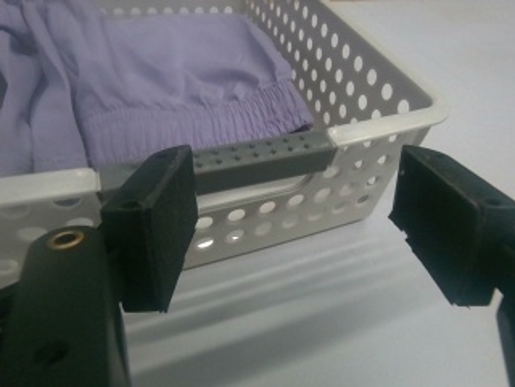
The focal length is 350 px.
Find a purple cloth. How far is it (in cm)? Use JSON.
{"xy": [127, 87], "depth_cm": 19.1}
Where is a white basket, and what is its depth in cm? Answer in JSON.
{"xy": [377, 108], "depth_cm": 19.0}
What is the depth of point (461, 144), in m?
0.280
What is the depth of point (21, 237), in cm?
11.8
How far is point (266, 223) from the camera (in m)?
0.170
